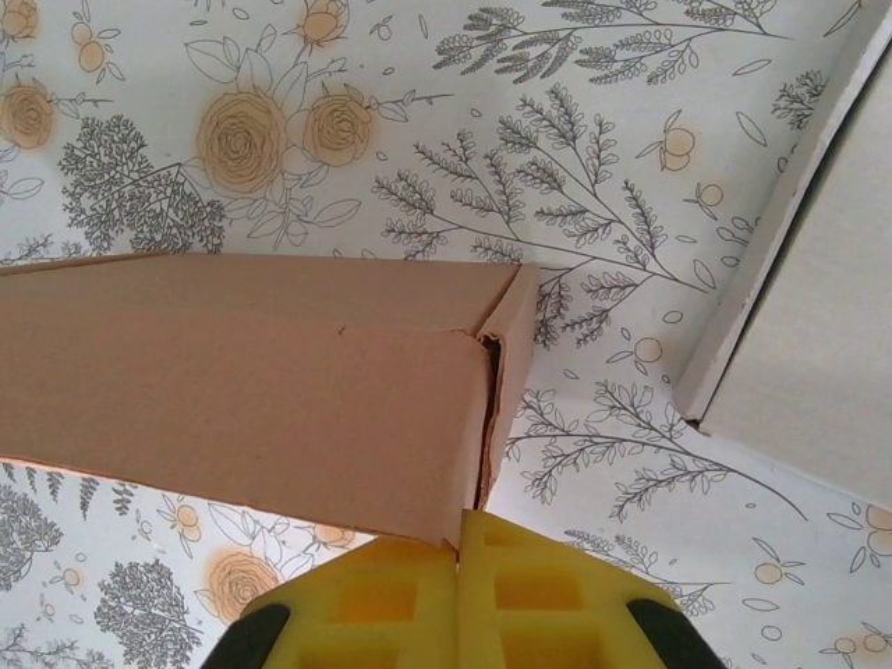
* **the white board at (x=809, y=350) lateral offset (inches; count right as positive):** 4
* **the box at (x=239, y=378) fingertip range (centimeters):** 5
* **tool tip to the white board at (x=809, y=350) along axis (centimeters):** 6
